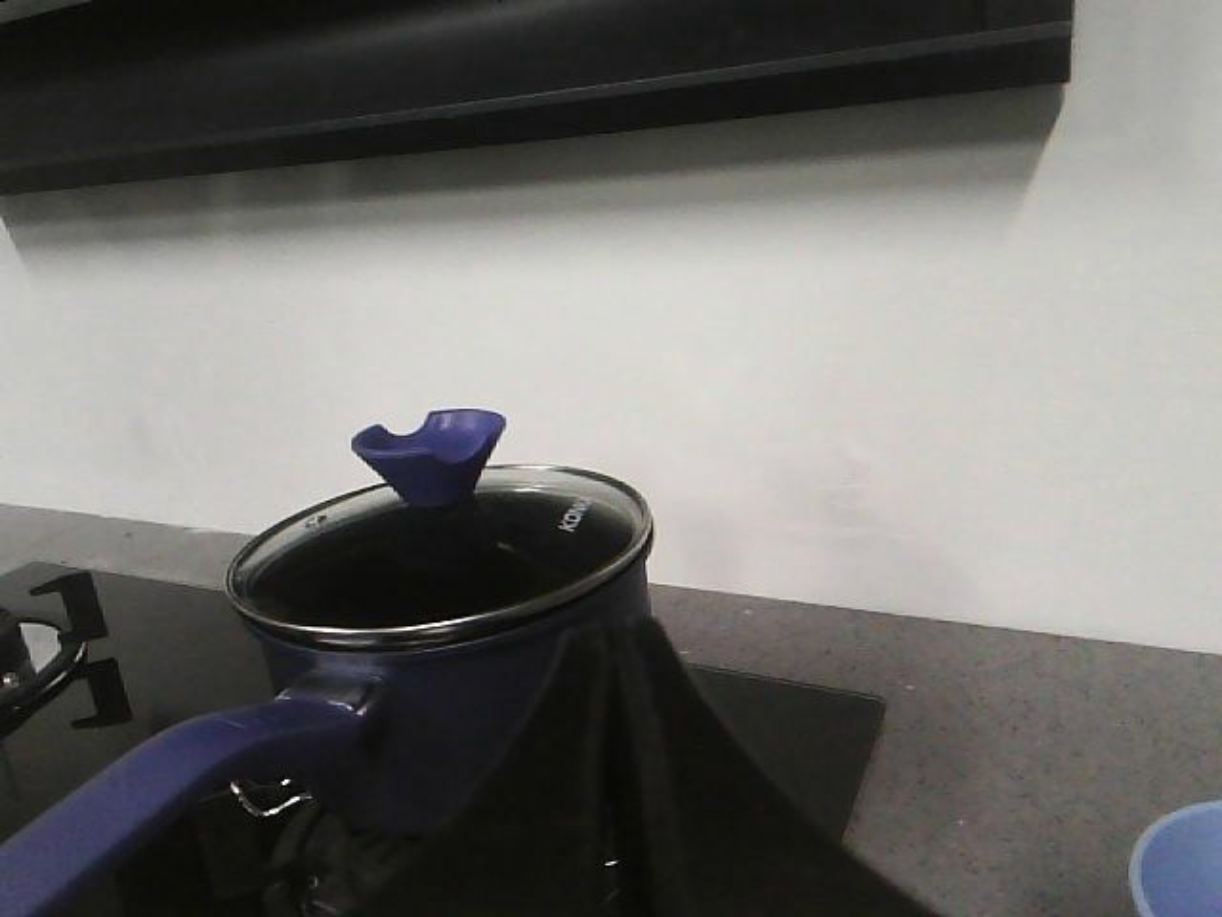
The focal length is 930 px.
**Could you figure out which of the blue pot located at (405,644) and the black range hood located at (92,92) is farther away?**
The black range hood

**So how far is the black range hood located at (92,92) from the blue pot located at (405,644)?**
546 mm

